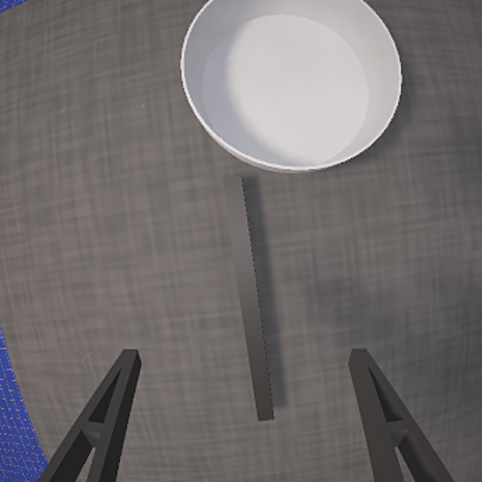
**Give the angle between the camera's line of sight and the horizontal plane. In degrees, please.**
85

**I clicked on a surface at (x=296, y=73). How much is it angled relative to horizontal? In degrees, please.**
0

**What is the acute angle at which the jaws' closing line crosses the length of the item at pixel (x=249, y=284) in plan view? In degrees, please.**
82

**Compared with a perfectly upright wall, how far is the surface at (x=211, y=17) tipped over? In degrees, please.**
3

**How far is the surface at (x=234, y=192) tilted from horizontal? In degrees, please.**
0

